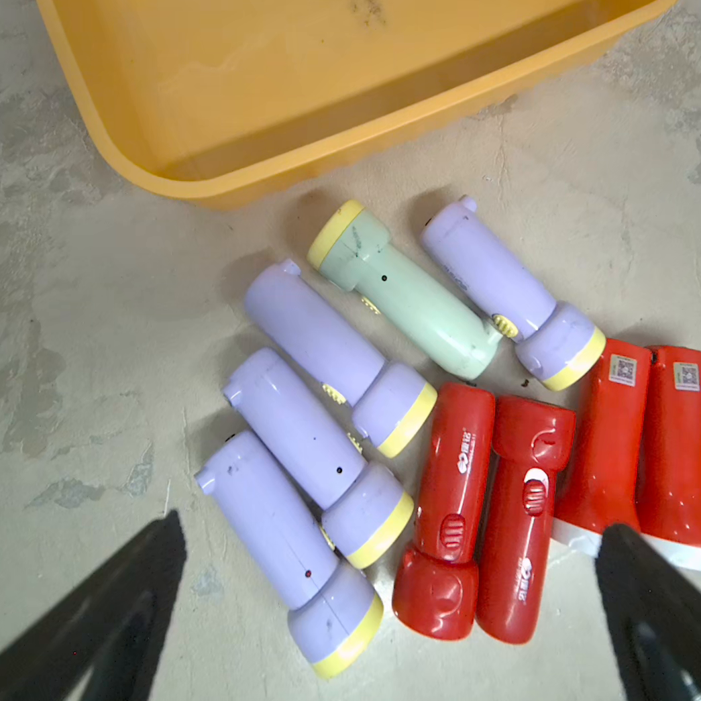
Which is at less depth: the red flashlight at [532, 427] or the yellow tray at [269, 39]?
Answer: The red flashlight.
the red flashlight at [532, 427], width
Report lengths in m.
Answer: 0.034 m.
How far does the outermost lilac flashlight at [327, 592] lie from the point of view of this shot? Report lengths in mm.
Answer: 228 mm.
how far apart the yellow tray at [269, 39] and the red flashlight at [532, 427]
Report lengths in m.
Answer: 0.283 m.
